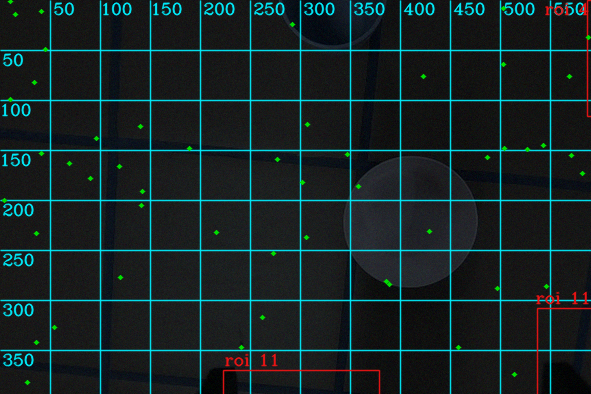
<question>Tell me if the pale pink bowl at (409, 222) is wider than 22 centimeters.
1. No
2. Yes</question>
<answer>1. No</answer>
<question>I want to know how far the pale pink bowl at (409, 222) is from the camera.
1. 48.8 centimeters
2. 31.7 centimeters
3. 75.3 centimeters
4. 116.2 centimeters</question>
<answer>1. 48.8 centimeters</answer>
